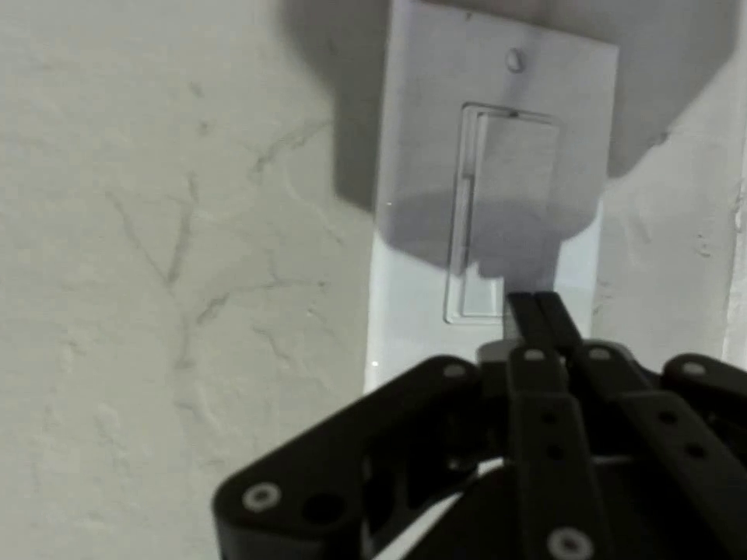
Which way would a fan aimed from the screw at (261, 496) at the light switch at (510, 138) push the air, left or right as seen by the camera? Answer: right
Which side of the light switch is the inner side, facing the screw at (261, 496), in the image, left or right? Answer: left
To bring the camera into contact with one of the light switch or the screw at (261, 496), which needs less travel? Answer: the screw
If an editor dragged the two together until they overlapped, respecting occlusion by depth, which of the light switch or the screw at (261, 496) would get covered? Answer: the light switch
